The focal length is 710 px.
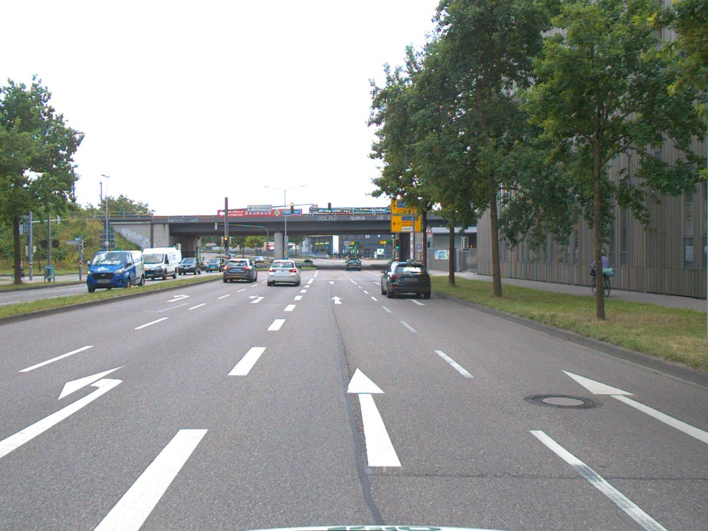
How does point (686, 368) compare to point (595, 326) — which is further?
point (595, 326)

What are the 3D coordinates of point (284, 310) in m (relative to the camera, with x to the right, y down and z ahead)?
(-2.06, 1.29, 21.17)

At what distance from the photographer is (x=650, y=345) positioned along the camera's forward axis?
11.6 m

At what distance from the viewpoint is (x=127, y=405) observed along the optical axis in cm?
740

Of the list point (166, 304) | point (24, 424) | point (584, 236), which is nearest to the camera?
point (24, 424)

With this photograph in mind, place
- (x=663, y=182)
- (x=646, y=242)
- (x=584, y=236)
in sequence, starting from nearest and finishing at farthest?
(x=663, y=182), (x=646, y=242), (x=584, y=236)

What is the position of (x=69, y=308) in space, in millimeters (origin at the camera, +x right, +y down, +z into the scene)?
(-7917, 1138, 19832)

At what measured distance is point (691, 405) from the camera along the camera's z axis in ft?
25.7

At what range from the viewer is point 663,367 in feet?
34.4

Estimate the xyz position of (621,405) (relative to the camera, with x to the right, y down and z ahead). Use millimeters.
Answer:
(2925, 1454, 7843)

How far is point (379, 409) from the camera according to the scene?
291 inches

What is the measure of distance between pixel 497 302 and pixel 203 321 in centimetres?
964

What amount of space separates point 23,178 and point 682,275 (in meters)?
36.8

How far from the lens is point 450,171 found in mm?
24000

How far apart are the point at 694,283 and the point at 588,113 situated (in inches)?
474

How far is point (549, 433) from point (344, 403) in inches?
86.2

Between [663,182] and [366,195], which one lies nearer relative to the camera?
[663,182]

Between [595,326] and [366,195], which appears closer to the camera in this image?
[595,326]

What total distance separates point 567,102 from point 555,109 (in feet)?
1.52

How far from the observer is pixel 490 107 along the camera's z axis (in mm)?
25398

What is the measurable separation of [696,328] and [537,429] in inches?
368

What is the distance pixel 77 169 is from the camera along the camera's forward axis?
152ft

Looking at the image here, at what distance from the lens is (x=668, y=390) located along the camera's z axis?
8.76 meters
